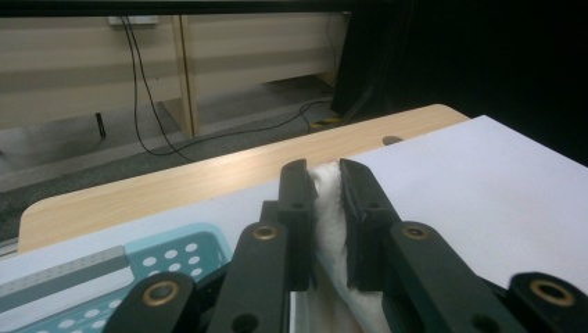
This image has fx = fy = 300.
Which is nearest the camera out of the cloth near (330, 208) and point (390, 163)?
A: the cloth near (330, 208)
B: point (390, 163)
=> A: the cloth near (330, 208)
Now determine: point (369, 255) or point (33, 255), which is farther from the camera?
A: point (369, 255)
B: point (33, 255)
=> B: point (33, 255)
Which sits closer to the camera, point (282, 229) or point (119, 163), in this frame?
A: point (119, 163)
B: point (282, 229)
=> B: point (282, 229)
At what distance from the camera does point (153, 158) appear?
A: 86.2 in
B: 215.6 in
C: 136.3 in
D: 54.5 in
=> D: 54.5 in
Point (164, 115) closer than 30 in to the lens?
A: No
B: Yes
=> A: No
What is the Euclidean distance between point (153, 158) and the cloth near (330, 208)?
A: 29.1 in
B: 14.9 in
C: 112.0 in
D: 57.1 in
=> D: 57.1 in
